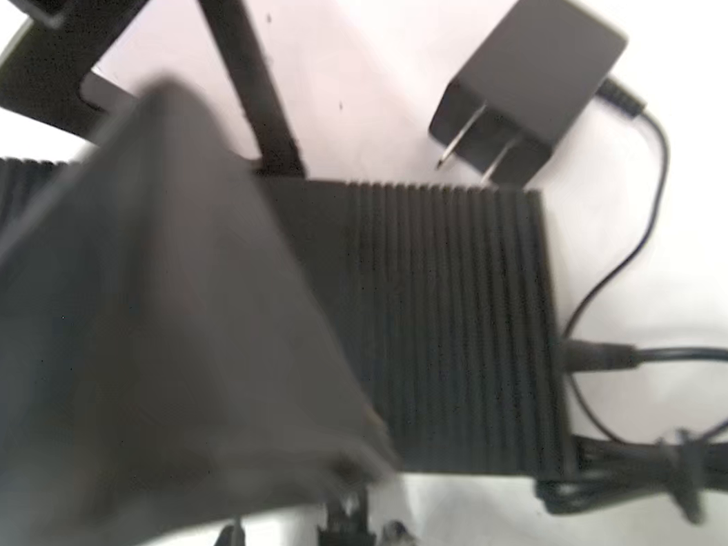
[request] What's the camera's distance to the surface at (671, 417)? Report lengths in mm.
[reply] Roughly 142 millimeters.
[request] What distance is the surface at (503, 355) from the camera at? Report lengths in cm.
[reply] 11.1 centimeters, roughly.
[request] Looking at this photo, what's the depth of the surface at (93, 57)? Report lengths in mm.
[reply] I'd say 100 millimeters.
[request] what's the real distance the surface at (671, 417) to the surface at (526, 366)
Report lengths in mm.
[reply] approx 60 millimeters
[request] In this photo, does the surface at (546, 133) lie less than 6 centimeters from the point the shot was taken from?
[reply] no
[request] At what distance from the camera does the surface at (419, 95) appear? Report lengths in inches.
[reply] Roughly 6.4 inches.
